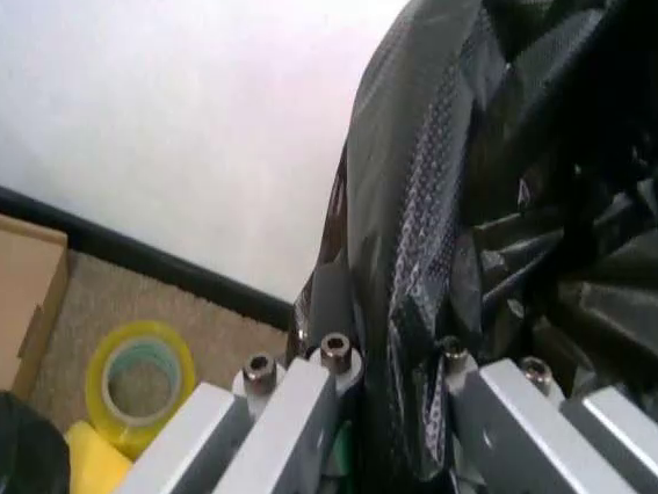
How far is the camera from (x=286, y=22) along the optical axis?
0.334 metres

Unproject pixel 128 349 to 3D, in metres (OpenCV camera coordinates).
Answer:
(-0.250, 0.096, 0.472)

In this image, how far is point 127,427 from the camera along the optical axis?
42.9 cm

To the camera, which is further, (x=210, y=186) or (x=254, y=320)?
(x=254, y=320)

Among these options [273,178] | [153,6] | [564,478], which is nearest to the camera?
[564,478]

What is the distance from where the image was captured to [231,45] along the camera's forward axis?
0.349 metres

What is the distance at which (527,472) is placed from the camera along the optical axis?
0.069 m

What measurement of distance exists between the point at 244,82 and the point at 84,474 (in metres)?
0.351

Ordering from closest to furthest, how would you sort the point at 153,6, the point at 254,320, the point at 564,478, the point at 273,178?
the point at 564,478 → the point at 153,6 → the point at 273,178 → the point at 254,320

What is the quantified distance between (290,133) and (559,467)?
368 millimetres

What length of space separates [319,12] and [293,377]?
29.9 cm

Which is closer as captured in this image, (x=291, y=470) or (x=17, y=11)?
(x=291, y=470)

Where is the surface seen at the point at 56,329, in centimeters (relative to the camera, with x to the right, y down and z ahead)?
(-33.9, 7.7, 47.2)

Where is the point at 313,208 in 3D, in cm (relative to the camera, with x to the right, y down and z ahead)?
(-1.8, -3.6, 46.3)

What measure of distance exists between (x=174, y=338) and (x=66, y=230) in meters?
0.179

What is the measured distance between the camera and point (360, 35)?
13.28 inches

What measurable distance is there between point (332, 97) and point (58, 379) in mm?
402

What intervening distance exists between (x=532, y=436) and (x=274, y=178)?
0.393 metres

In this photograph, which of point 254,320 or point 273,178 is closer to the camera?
point 273,178

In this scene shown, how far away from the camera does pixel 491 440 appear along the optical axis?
8.0 centimetres

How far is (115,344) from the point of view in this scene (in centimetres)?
46.3

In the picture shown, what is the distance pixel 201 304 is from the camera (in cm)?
57.2

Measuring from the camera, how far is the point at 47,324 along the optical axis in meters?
0.451
